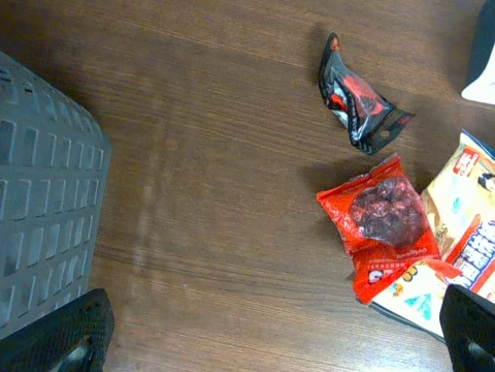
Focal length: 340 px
1. from the fingertips, is the grey gridded bin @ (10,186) under 0.09 meters away
No
2. Estimate how far the red bag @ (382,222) sits to the left or right of the gripper tips.
Right by 0.106 meters
3. Must the jaws be moved left so they line up with the dark wrapper?
No
